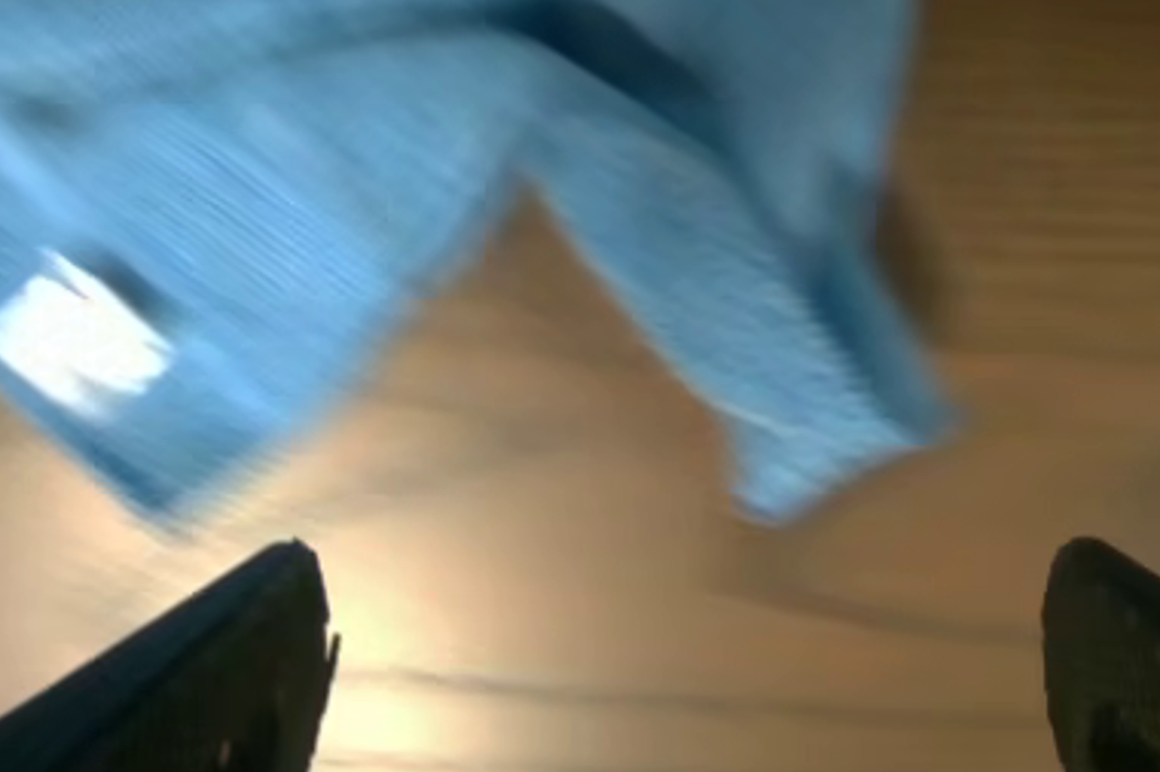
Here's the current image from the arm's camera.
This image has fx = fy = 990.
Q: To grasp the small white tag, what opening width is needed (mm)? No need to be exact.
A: 31 millimetres.
